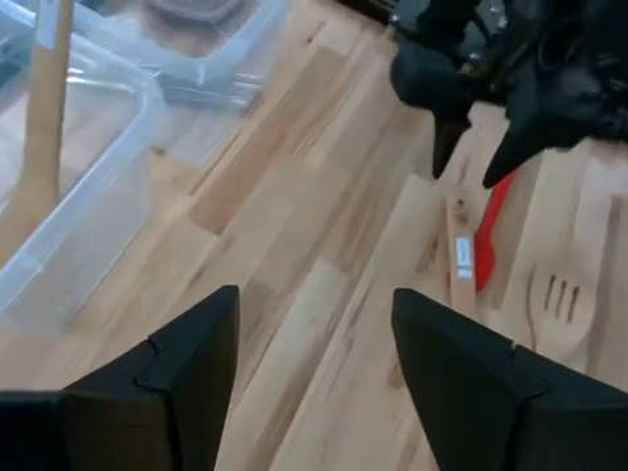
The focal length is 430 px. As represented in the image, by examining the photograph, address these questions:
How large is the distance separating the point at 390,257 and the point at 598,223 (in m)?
0.258

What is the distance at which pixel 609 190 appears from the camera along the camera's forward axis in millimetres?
525

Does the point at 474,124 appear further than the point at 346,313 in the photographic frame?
Yes

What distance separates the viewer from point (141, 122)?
25.2 cm

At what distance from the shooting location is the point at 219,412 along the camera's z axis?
0.284 ft

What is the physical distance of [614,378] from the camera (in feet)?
1.375

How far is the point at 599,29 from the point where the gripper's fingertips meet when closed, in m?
0.257

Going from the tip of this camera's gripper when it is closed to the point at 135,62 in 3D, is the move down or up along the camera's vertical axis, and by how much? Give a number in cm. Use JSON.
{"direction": "up", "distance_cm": 13.6}

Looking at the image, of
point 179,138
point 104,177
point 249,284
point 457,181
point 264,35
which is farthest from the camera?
point 457,181

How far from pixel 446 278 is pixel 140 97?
0.319 meters

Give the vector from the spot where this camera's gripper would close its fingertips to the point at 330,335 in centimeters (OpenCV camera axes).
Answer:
(1.3, 6.8, 26.4)

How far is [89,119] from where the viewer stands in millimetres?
412

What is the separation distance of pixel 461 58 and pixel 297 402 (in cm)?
46.2

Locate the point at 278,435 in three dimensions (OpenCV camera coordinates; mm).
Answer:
(-29, 157, 330)

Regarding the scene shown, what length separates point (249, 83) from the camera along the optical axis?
1.567 ft

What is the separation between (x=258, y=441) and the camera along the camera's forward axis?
1.065 ft

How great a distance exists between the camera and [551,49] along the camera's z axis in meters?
0.312

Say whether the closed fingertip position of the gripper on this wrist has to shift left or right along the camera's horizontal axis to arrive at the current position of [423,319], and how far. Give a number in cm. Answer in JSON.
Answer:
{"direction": "right", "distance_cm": 2.1}

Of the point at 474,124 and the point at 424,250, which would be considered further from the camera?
the point at 474,124

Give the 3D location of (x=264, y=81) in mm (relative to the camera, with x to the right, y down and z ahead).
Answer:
(-57, -177, 485)

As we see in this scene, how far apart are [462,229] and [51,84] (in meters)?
0.385

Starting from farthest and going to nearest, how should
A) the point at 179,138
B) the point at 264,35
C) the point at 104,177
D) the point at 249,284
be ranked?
the point at 179,138 > the point at 249,284 > the point at 264,35 > the point at 104,177

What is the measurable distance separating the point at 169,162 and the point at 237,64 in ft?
0.499

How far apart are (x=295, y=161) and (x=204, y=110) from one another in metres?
0.113

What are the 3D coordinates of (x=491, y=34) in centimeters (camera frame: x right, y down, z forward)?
(22.5, -25.7, 56.1)

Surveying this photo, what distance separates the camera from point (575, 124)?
1.038 ft

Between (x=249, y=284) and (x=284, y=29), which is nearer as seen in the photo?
(x=249, y=284)
